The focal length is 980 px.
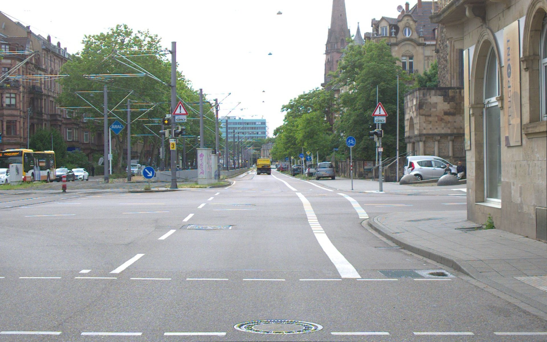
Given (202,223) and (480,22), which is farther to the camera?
(202,223)

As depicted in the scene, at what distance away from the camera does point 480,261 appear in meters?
13.7

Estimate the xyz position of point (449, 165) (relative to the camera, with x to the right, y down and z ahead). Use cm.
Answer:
(1164, -11, 6386)

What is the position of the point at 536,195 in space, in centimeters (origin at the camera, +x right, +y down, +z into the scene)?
(455, 48, 1679)

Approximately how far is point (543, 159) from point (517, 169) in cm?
178

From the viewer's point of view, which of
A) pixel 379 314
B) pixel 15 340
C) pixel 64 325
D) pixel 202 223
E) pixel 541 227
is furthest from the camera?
pixel 202 223

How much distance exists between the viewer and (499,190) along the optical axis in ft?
68.8

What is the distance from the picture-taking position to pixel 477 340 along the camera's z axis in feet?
26.8

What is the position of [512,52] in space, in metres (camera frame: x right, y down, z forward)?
(4.50, -2.13, 18.20)

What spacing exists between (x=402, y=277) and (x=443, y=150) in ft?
198

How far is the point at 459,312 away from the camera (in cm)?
960

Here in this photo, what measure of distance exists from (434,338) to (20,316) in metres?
3.85

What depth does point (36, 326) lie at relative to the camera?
855cm

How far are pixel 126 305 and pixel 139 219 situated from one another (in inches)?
597

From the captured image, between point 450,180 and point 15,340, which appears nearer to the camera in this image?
point 15,340

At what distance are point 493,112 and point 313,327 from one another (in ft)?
43.6

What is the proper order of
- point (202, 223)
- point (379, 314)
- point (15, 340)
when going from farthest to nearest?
1. point (202, 223)
2. point (379, 314)
3. point (15, 340)

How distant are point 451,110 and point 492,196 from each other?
170ft

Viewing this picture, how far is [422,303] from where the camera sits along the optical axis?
33.6ft

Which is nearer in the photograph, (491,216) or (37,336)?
(37,336)

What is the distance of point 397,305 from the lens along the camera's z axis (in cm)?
1012

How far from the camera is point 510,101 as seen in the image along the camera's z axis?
1845 centimetres

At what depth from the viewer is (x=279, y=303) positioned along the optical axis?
10170mm
